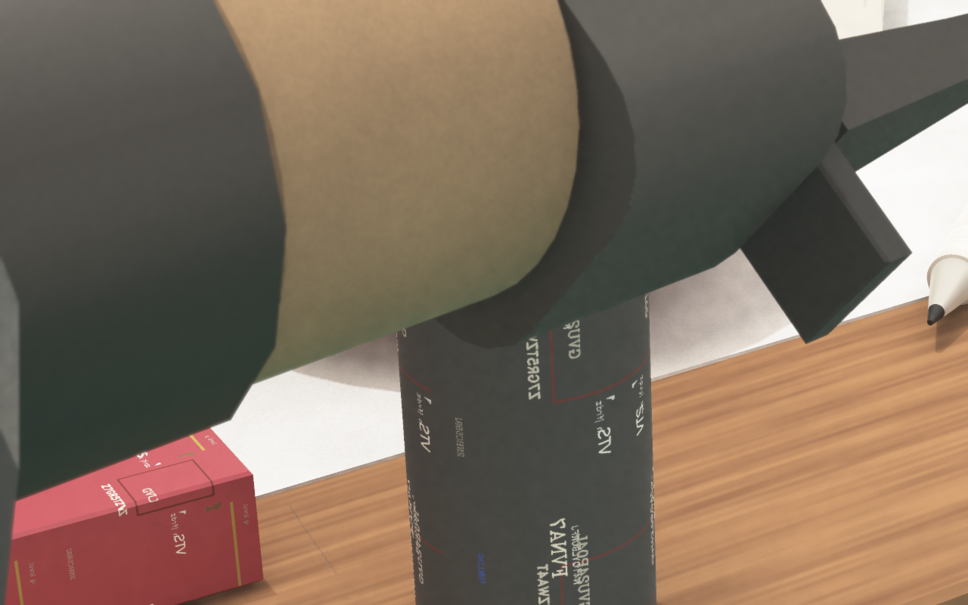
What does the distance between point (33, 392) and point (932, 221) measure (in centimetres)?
52.1

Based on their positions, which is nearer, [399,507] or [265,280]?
[265,280]

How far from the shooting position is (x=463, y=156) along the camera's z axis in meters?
0.32

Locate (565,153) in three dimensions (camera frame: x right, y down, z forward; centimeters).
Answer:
(1.1, -2.0, 33.2)

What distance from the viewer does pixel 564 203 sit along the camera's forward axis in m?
0.34

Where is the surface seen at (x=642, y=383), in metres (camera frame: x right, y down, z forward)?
(0.033, 0.017, 0.527)

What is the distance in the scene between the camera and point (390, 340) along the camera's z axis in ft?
2.32

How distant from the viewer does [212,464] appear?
583 mm

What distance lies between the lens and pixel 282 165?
0.30 meters

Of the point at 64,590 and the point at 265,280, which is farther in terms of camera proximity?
the point at 64,590

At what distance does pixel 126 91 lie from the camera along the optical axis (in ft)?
0.93

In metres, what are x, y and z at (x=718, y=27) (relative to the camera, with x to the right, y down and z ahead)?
(0.032, -0.037, 0.343)

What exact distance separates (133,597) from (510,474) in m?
0.11

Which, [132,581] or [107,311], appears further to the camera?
[132,581]

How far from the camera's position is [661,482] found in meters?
0.63

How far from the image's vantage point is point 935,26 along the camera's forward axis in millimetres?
399

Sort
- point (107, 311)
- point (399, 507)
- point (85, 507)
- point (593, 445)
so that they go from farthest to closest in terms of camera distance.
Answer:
point (399, 507)
point (85, 507)
point (593, 445)
point (107, 311)

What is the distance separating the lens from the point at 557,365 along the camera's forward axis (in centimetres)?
50.9

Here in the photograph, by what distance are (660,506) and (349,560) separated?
0.253ft

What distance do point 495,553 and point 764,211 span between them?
17.4 cm

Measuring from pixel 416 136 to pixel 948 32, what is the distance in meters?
0.12

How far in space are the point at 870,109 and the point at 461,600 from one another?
19.7 centimetres

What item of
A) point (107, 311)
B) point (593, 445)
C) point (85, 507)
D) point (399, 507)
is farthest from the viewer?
point (399, 507)
